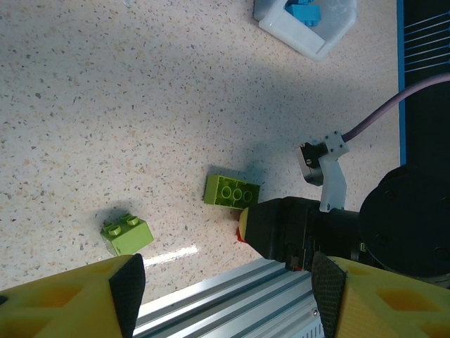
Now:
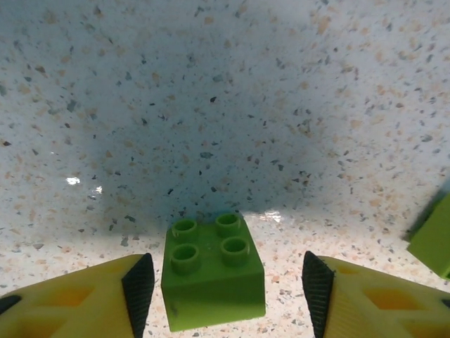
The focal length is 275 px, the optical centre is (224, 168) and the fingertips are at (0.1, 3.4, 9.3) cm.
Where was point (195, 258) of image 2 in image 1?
[119, 227]
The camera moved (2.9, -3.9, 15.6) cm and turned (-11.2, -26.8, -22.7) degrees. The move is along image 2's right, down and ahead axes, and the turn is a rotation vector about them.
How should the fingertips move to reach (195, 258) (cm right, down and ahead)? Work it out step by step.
Same point in image 1: (119, 227)
Lens distortion: small
Corrected for the turn = (119, 227) rotated by (11.2, 26.8, 22.7) degrees = (247, 154)
Shift in y = 154 - 258 = -104 px
Pixels from centre = 154 - 168 = -14 px
Depth = (focal length * move down - pixels from centre * move ahead) / shift = (275 * (-3.9) - (-14) * 15.6) / (-104) = (-1072.5 - (-218.4)) / (-104) = -854.1 / (-104) = 8.2 cm
Right of the camera = (x - centre x) * depth / focal length = (195 - 224) * 8.2 / 275 = -0.9 cm
Down from the camera = (y - centre y) * depth / focal length = (258 - 168) * 8.2 / 275 = 2.7 cm
Offset = (right, down, depth) - fingertips = (-0.9, 2.7, 8.2) - (0.1, 3.4, 9.3) = (-1.0, -0.7, -1.1) cm
Between the fingers? maybe
